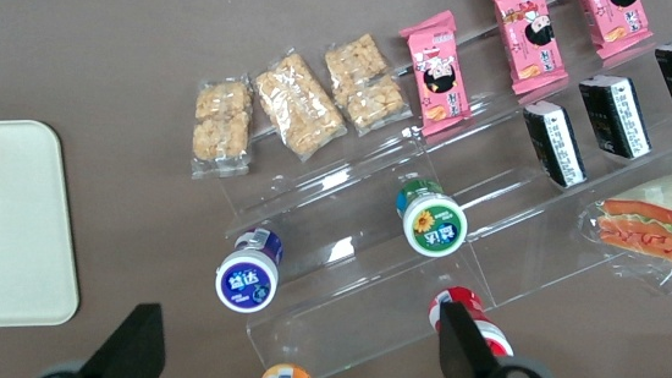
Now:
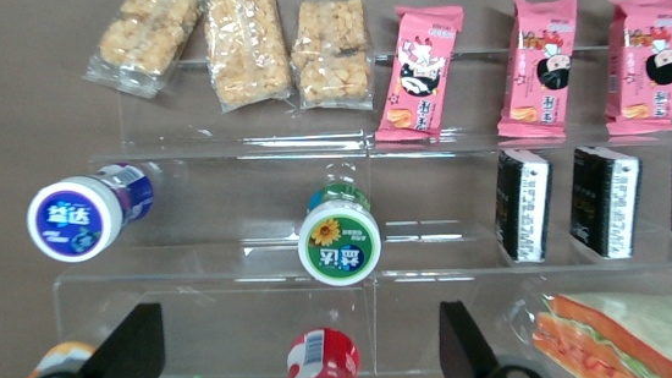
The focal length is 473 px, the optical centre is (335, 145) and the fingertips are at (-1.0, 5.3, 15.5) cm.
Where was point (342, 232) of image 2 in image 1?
[434, 217]
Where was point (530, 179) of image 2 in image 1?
[553, 124]
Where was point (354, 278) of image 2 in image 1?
[456, 245]
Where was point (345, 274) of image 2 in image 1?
[448, 245]
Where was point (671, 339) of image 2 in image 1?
out of view
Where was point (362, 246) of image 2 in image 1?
[452, 221]
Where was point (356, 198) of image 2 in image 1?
[430, 188]
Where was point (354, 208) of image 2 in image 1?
[436, 197]
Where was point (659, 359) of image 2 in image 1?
out of view
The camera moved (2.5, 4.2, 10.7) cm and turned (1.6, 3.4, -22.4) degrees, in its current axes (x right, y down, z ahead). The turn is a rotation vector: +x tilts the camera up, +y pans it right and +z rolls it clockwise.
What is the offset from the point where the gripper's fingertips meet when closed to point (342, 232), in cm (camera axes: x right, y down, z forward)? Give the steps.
Match in image 1: (434, 217)
Lens distortion: small
Without the rotation = (434, 217) rotated by (-1.6, -3.4, 22.4) degrees = (369, 256)
Disparity in x = 369 - 342 = 27 px
Pixels from centre = 369 - 335 = 34 px
Depth = (focal length × move right - pixels from centre × move ahead) / disparity = (473 × 2.5 - 34 × 10.7) / 27 = (1182.5 - 363.8) / 27 = 818.7 / 27 = 30.3 cm
Right of the camera = (x - centre x) × depth / focal length = (342 - 335) × 30.3 / 473 = 0.4 cm
Down from the camera = (y - centre y) × depth / focal length = (232 - 145) × 30.3 / 473 = 5.6 cm
Offset = (right, down, depth) - fingertips = (0.4, 5.6, 30.3) - (-1.0, 5.3, 15.5) = (1.4, 0.3, 14.8) cm
Would closing now pinch that exact spot? no
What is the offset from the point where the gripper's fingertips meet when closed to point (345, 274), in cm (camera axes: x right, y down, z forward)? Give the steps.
Match in image 1: (448, 245)
Lens distortion: small
Without the rotation = (448, 245) rotated by (-1.6, -3.4, 22.4) degrees = (371, 288)
Disparity in x = 371 - 345 = 26 px
Pixels from centre = 371 - 335 = 36 px
Depth = (focal length × move right - pixels from centre × move ahead) / disparity = (473 × 2.5 - 36 × 10.7) / 26 = (1182.5 - 385.2) / 26 = 797.3 / 26 = 30.7 cm
Right of the camera = (x - centre x) × depth / focal length = (345 - 335) × 30.7 / 473 = 0.6 cm
Down from the camera = (y - centre y) × depth / focal length = (274 - 145) × 30.7 / 473 = 8.4 cm
Offset = (right, down, depth) - fingertips = (0.6, 8.4, 30.7) - (-1.0, 5.3, 15.5) = (1.6, 3.1, 15.2) cm
Would closing now pinch that exact spot? no
